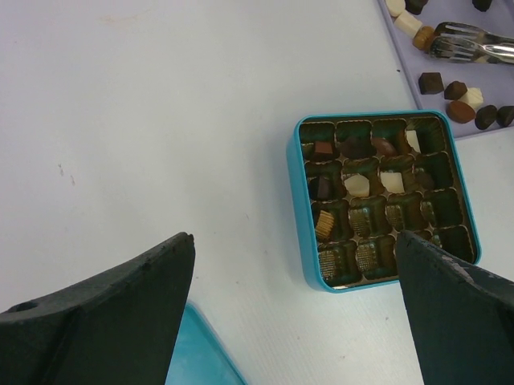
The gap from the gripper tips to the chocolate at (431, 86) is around 38.4 centimeters.
